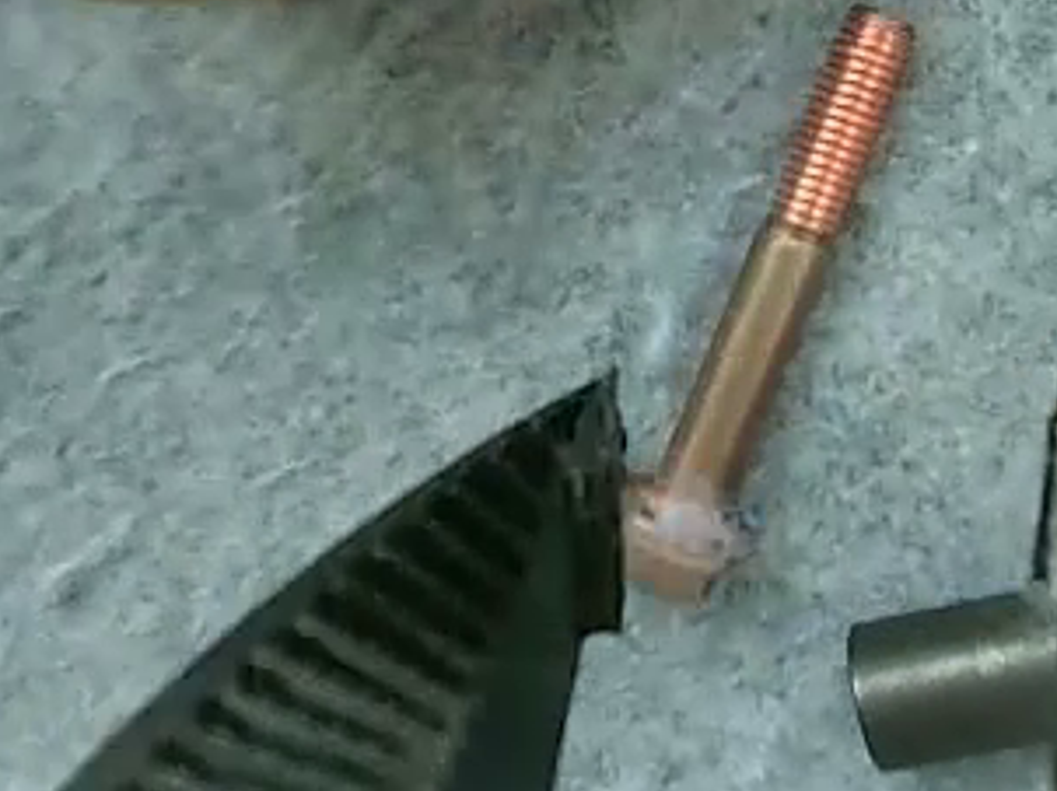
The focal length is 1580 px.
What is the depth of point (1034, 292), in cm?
19.2
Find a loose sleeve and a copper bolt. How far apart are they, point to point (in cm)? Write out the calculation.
Loose sleeve: pixel (946, 684), depth: about 18.3 cm
Copper bolt: pixel (764, 313), depth: about 18.9 cm
Offset in the image plane: about 4.7 cm
Depth offset = 18.9 - 18.3 = 0.6 cm
Straight-line distance = sqrt(offset in the image plane^2 + depth offset^2) = sqrt(4.7^2 + 0.6^2) = 4.7 cm
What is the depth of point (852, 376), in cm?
19.7
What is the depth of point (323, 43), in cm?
20.5
